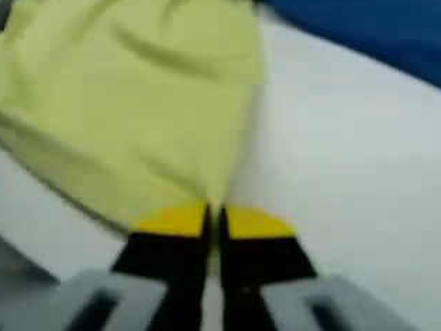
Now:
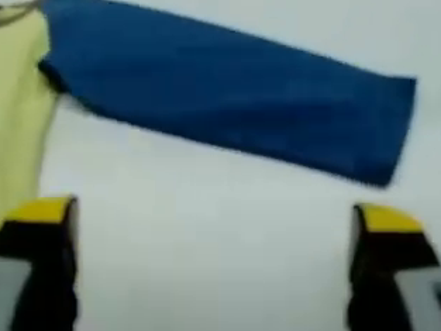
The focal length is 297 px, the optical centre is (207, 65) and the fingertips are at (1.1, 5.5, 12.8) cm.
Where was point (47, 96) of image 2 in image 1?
[242, 1]
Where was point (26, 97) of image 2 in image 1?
[209, 1]
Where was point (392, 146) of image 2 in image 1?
out of view
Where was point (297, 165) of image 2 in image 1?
out of view
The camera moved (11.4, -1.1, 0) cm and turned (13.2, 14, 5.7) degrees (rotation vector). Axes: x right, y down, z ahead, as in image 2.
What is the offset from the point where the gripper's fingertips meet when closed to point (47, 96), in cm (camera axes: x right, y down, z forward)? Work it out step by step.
In image 1: (242, 1)
Lens distortion: too large to triangulate
Depth by eye ≈ 23.2 cm
Right of the camera ≈ -14.0 cm
Down from the camera ≈ 2.7 cm
From the fingertips = (right, down, depth) − fingertips = (-14.0, 2.7, 23.2) − (1.1, 5.5, 12.8) = (-15.1, -2.8, 10.4) cm
Would the fingertips close on that exact spot? no
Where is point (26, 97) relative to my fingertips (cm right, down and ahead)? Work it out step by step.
In image 1: (209, 1)
Lens distortion: too large to triangulate
Depth by eye ≈ 23.5 cm
Right of the camera ≈ -16.7 cm
Down from the camera ≈ 3.0 cm
From the fingertips = (right, down, depth) − fingertips = (-16.7, 3.0, 23.5) − (1.1, 5.5, 12.8) = (-17.8, -2.5, 10.7) cm
Would the fingertips close on that exact spot? no
